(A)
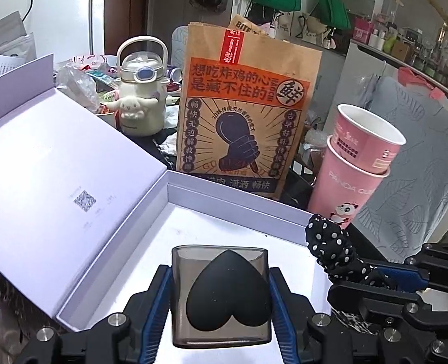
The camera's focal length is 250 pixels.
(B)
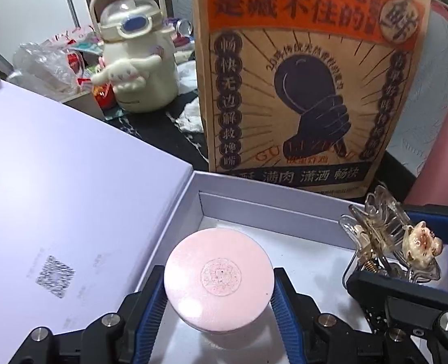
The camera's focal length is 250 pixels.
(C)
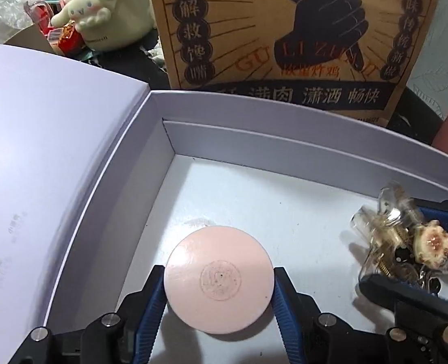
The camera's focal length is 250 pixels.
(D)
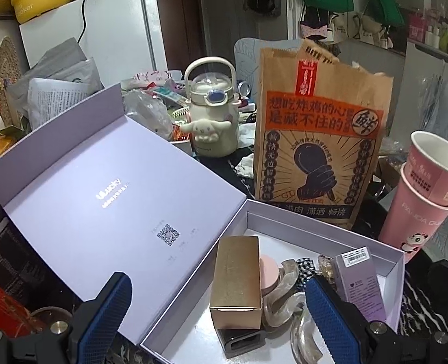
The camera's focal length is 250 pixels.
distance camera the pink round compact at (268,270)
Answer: 27.4 cm
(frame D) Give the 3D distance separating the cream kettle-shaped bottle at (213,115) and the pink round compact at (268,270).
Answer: 28.0 cm
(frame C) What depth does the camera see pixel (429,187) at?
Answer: 11.1 cm
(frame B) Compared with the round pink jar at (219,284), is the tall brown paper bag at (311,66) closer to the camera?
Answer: No
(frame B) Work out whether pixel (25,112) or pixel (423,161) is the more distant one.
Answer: Pixel (423,161)
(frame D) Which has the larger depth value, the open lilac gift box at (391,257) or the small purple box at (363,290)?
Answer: The open lilac gift box
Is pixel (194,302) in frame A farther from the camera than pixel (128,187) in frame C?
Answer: No
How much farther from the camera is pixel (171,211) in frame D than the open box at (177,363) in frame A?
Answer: 9.3 cm
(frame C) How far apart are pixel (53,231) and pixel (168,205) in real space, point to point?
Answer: 7.4 cm
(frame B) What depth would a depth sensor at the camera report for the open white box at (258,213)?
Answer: 19.1 cm
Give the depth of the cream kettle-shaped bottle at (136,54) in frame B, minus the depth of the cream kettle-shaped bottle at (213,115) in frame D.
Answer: -17.8 cm
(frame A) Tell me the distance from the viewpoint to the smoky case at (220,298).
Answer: 8.5 cm
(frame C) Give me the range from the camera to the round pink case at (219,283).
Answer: 9.8 cm
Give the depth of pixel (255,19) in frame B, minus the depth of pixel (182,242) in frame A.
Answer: -18.4 cm
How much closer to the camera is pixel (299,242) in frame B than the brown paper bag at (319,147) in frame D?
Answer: 7.7 cm
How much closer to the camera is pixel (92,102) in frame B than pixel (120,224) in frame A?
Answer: 4.1 cm
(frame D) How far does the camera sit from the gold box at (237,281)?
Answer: 21.3 cm
